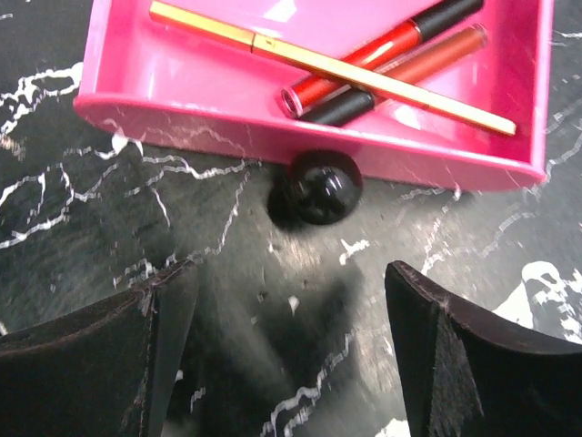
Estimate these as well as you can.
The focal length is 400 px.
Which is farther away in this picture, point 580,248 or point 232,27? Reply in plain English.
It would be point 580,248.

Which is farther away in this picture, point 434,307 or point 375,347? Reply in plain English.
It would be point 375,347.

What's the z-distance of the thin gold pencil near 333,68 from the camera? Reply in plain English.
159 mm or so.

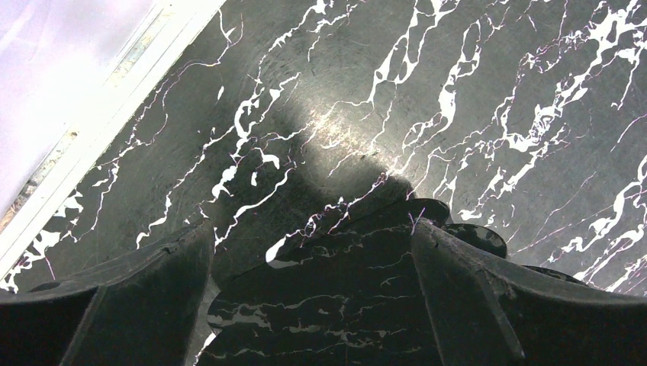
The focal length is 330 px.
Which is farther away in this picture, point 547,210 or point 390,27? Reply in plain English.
It would be point 547,210.

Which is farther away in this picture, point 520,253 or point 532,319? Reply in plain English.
It would be point 520,253.

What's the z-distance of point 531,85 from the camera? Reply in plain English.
279 mm or so.

